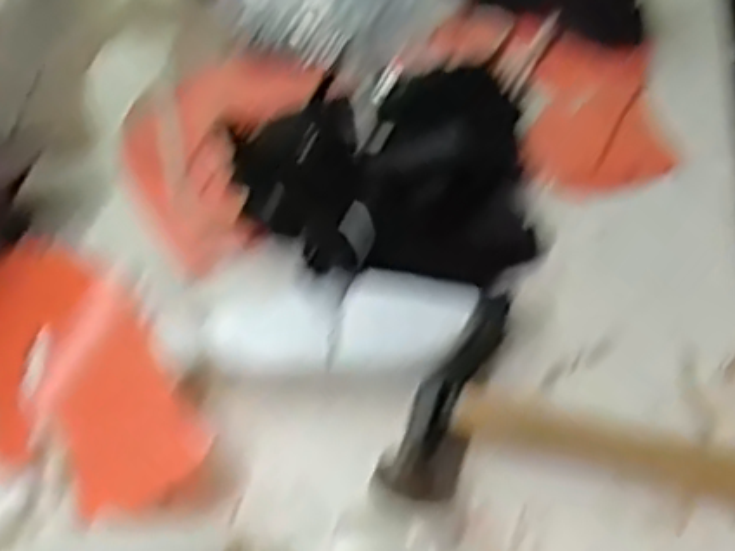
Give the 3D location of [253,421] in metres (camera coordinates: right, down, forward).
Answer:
(-0.066, 0.085, 0.573)

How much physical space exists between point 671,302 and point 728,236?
0.190 feet

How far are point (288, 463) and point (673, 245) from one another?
28.0cm

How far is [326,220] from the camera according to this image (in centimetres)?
63.0

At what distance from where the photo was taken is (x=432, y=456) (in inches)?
21.16

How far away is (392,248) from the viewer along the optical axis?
2.028 feet

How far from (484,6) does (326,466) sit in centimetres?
49.7

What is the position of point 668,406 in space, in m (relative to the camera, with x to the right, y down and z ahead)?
(0.169, 0.074, 0.546)

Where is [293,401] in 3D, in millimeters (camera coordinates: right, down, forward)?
(-43, 74, 574)

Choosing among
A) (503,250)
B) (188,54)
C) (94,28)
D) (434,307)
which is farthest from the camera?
(94,28)

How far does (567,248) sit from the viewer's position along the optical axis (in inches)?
25.65

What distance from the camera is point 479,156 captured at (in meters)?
0.670

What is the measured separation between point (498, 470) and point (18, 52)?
0.671 m

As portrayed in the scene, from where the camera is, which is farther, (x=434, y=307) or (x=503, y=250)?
(x=503, y=250)

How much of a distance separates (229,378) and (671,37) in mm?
421

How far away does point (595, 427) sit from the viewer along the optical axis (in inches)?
21.06

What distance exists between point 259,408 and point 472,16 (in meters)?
0.458

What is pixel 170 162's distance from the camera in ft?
2.568

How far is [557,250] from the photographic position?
653 millimetres

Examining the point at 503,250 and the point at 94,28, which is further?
the point at 94,28

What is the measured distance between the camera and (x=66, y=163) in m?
0.837

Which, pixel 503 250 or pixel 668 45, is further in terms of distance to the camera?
pixel 668 45

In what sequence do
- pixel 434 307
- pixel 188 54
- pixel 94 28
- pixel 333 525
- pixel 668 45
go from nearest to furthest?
pixel 333 525
pixel 434 307
pixel 668 45
pixel 188 54
pixel 94 28
